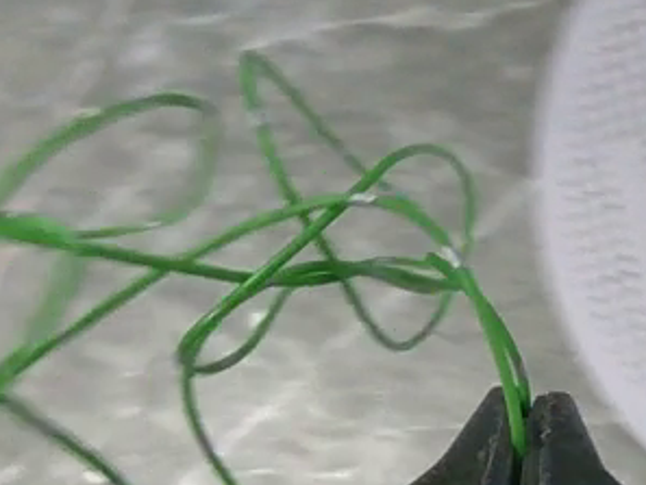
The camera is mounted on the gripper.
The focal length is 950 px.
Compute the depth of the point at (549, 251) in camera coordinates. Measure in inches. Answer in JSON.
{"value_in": 9.8}
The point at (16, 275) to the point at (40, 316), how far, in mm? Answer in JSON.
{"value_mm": 20}
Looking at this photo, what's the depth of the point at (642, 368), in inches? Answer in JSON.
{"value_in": 9.2}
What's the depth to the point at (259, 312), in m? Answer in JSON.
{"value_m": 0.369}
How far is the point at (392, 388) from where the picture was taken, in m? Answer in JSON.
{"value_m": 0.341}
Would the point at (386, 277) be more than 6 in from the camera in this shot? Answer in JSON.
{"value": true}
